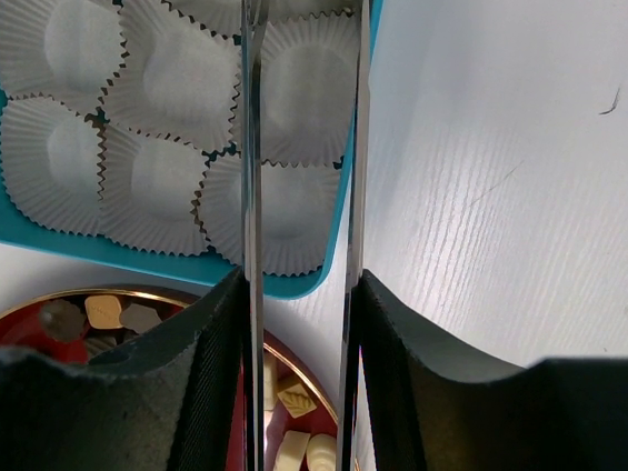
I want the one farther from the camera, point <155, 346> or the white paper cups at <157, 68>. The white paper cups at <157, 68>
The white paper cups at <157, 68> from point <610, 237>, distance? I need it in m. 0.265 metres
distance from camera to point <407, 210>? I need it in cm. 24.7 centimetres
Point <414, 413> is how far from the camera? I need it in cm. 6.7 centimetres
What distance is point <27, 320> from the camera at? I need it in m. 0.281 metres
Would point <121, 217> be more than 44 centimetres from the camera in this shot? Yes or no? No
